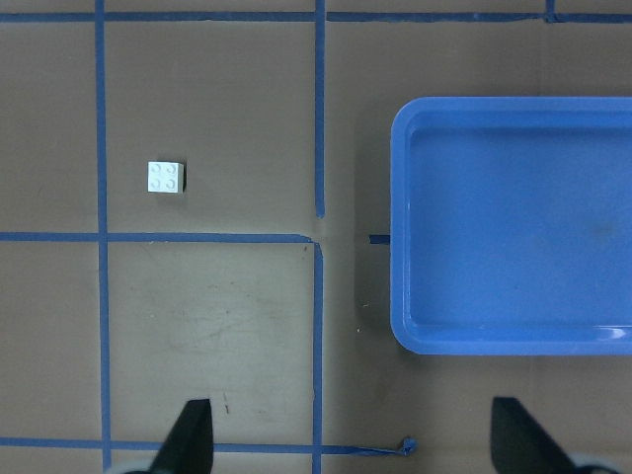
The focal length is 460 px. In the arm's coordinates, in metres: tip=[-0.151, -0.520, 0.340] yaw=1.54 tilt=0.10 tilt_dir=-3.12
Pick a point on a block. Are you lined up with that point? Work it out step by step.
Block: at (165, 175)
Spot straight below the gripper: (334, 286)
Error right in the picture ≈ -0.180 m
Error up in the picture ≈ 0.127 m
Picture right, in the arm's axes = (cos(yaw), sin(yaw)) = (cos(1.54), sin(1.54)) = (0.031, 1.000)
Picture up, in the arm's axes = (-sin(yaw), cos(yaw)) = (-1.000, 0.031)
Move = error right × picture right + error up × picture up = -0.180 × (0.031, 1.000) + 0.127 × (-1.000, 0.031) = (-0.133, -0.176) m
Goal = tip + move = (-0.151, -0.520) + (-0.133, -0.176) = (-0.284, -0.696) m
Distance to move = √((-0.133)² + (-0.176)²) = 0.221 m
Lined up (within 0.02 m)? 0.221 ≥ 0.02, so no
